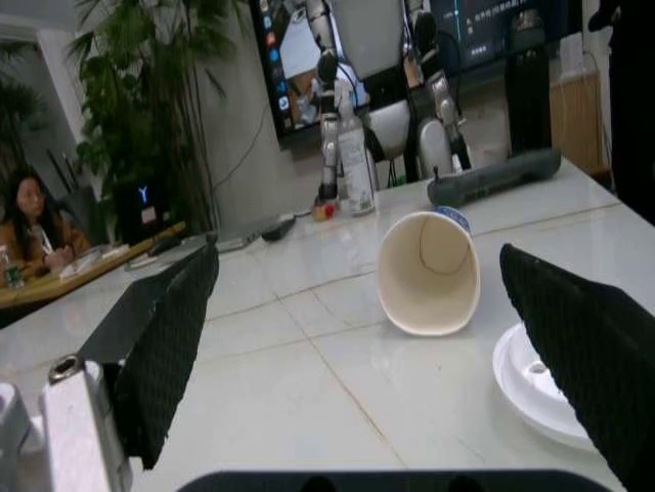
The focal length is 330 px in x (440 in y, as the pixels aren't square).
Give the depth of the blue-white paper cup relative to the camera. (Unit: meters) Return JSON. -> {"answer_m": 0.304}
What's the camera depth reading for the white round lid, in meters? Return JSON. -> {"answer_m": 0.202}
How far would I have to move to get from the blue-white paper cup to the white round lid in a straight line, in meters? Return JSON. -> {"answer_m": 0.117}
What would you say the width of the blue-white paper cup is, in meters? Return JSON. -> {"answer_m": 0.087}
